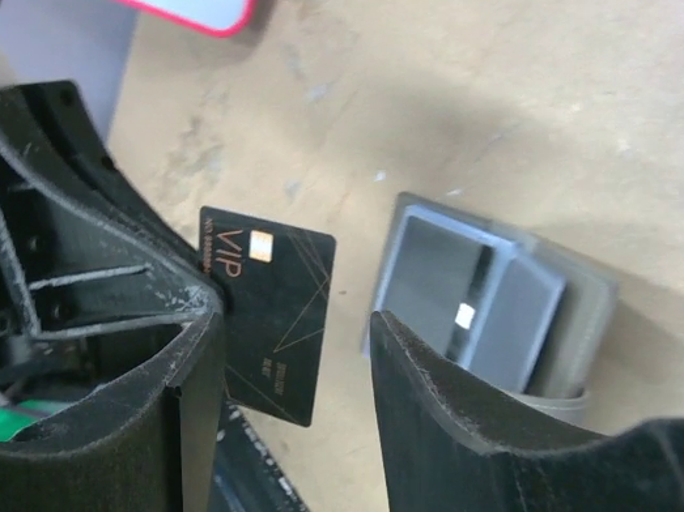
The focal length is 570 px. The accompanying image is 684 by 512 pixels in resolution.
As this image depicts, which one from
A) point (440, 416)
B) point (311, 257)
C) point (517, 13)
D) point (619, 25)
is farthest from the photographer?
point (517, 13)

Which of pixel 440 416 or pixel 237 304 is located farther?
pixel 237 304

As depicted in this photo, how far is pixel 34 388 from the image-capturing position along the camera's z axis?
42.9 centimetres

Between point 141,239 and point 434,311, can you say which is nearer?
point 141,239

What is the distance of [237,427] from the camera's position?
446 millimetres

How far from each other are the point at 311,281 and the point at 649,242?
0.143m

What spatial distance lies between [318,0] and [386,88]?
0.097 metres

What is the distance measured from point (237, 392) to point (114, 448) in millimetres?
169

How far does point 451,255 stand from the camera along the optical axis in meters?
0.290

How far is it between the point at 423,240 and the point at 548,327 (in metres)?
0.094

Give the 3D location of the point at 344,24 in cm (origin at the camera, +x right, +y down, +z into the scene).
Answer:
(0.1, -15.1, 37.2)

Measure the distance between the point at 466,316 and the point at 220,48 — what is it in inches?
12.90

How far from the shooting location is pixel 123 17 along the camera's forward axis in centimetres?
62.9

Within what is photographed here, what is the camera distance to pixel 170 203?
53.8cm

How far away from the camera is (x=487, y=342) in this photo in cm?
27.1

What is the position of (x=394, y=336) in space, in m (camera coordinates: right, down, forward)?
(0.011, 0.017, 0.120)

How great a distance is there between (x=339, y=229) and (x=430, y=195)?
0.074m

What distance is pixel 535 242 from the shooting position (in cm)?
26.7

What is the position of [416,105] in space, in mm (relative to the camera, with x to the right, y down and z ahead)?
(42, -86, 330)

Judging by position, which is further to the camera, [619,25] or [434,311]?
[434,311]

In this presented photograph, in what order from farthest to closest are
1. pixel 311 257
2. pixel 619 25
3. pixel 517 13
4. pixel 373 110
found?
1. pixel 373 110
2. pixel 517 13
3. pixel 619 25
4. pixel 311 257

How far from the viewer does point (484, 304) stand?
0.280 m

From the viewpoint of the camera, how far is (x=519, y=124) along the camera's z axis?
0.284 metres
